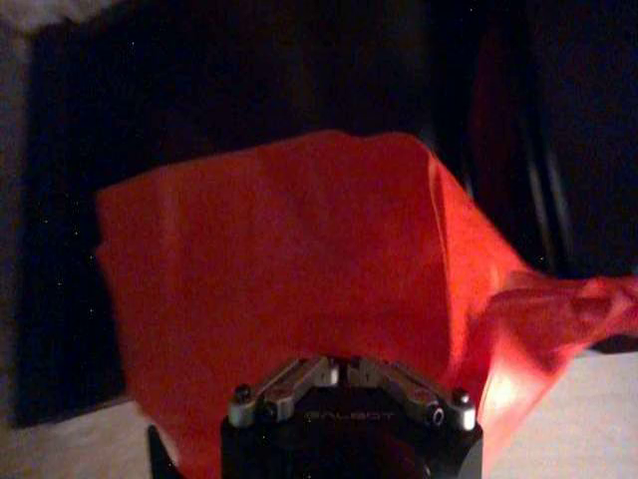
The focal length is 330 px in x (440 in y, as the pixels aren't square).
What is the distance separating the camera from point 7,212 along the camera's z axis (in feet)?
1.401

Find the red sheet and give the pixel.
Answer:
(289, 280)

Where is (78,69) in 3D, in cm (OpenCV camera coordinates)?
(-33.7, -17.8, 44.3)

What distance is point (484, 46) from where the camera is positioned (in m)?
0.327

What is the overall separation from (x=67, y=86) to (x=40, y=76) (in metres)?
0.061

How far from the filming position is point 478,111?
328 millimetres

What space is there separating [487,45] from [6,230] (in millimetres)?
605

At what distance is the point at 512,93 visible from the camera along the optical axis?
1.011ft

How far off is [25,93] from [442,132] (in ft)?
1.887

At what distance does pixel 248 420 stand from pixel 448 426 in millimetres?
78

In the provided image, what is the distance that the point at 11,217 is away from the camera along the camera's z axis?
1.395ft

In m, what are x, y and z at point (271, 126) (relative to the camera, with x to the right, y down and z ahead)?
(-0.061, -0.101, 0.376)

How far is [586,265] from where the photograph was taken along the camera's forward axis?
27.6 cm

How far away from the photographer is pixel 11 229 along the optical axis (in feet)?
1.387

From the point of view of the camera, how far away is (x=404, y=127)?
0.355 meters
